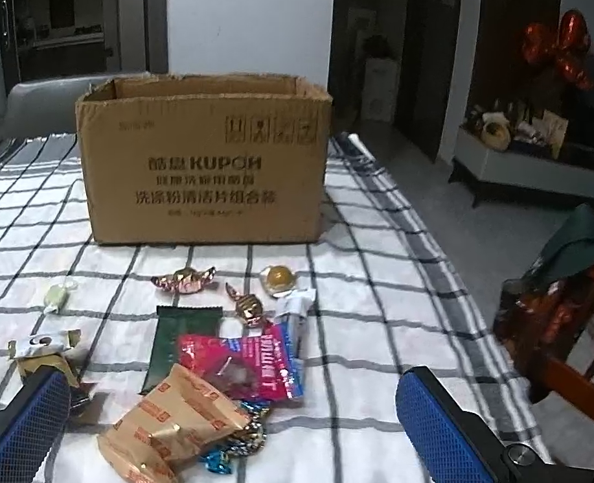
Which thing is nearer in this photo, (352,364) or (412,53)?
(352,364)

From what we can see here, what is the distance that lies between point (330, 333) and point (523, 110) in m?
2.641

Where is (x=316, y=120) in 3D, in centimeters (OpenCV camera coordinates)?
(2.0, -10.9, 35.2)

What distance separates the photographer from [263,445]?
0.230 metres

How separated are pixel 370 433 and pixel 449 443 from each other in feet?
0.609

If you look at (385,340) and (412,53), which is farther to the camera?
(412,53)

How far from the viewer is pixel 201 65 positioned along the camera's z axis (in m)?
1.348

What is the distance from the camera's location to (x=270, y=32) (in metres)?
1.315

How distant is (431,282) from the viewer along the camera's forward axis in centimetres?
39.5

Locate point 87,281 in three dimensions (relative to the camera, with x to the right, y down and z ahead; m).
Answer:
(-0.197, 0.037, 0.340)

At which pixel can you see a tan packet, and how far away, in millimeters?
[166, 429], 187 millimeters

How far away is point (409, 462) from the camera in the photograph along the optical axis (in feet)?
0.743

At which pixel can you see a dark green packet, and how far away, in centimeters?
(178, 341), 26.7 centimeters

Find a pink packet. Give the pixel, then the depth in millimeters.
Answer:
(260, 364), 249 millimeters

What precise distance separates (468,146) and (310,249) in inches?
88.50

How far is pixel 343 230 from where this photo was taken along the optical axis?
1.501 ft

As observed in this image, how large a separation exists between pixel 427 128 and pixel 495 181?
3.138 feet

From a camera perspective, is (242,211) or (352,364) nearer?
(352,364)

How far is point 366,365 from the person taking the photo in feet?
0.969

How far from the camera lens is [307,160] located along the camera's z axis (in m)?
0.371
